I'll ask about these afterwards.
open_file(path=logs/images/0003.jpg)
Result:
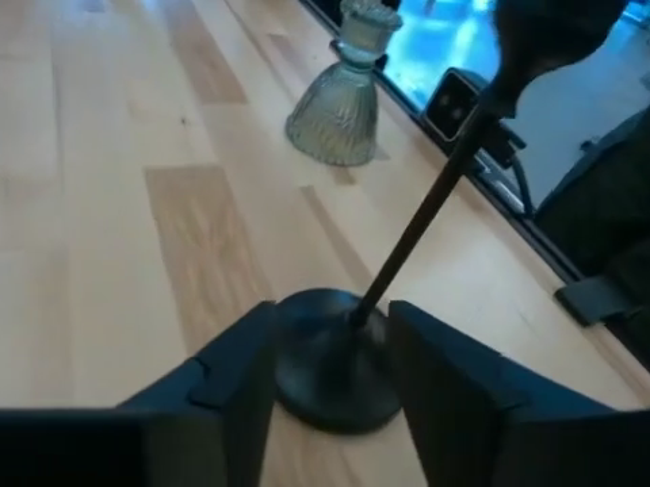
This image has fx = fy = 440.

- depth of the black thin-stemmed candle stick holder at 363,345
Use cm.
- around 18.9 centimeters
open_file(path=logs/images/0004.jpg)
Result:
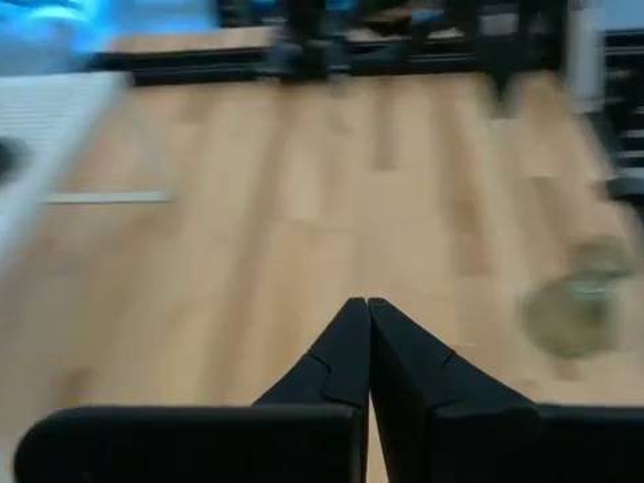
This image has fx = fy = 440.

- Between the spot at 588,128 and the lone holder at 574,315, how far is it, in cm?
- around 29.8 centimeters
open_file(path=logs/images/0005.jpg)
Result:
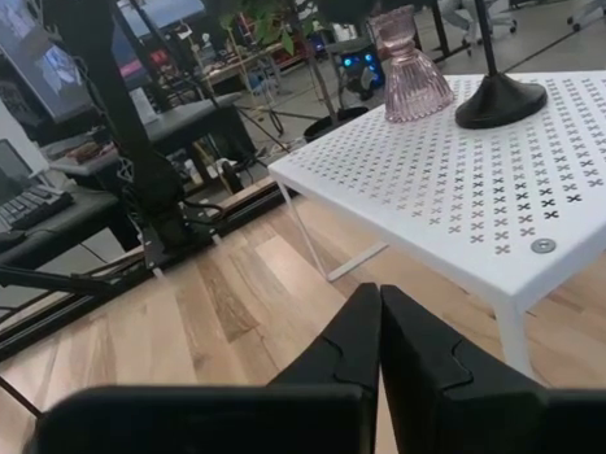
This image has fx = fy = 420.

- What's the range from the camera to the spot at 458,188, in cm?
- around 24.7 centimeters
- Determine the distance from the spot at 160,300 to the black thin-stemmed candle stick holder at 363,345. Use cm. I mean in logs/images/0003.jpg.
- around 9.3 centimeters
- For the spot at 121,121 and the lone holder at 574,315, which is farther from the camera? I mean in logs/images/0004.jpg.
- the spot at 121,121
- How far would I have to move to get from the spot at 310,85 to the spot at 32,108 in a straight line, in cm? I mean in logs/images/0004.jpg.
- around 39.1 centimeters
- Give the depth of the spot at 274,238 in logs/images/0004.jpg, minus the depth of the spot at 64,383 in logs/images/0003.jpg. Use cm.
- 31.3 centimeters
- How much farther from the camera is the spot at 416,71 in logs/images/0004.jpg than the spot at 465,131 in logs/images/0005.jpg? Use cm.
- 34.6 centimeters
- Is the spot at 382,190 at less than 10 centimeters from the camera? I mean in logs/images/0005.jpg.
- no
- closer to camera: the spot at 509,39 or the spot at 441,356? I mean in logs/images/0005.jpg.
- the spot at 441,356
